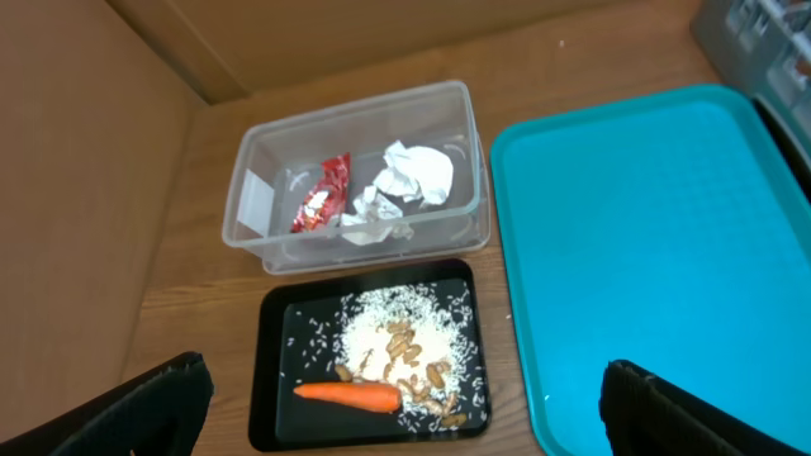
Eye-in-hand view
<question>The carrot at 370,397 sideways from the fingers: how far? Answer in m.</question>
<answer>To be in line with the carrot at 370,397, the fingertips should slide 0.039 meters to the left.</answer>
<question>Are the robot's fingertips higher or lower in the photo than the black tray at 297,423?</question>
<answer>In the photo, the robot's fingertips appear higher than the black tray at 297,423.</answer>
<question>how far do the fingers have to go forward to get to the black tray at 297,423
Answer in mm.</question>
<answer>Along the gripper's pointing direction, the black tray at 297,423 lies ahead of the fingertips by 258 millimeters.</answer>
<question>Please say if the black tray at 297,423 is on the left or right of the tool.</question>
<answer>The side of the gripper that the black tray at 297,423 is on is the left.</answer>
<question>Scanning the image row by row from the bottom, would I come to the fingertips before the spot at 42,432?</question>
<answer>No.</answer>
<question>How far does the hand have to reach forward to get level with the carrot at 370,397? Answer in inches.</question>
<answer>The approach-axis offset between the TCP and the carrot at 370,397 is 9.7 inches.</answer>
